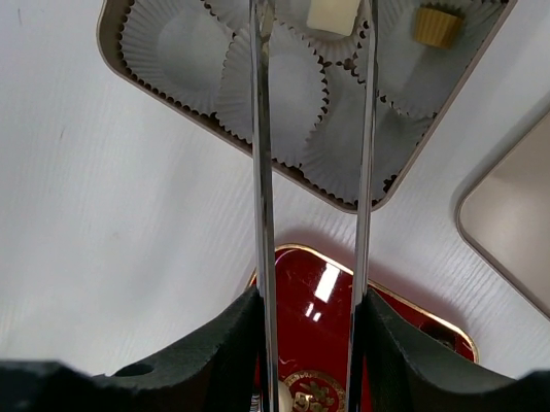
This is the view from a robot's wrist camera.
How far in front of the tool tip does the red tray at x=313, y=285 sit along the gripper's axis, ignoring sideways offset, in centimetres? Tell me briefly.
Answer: Estimated 8.5cm.
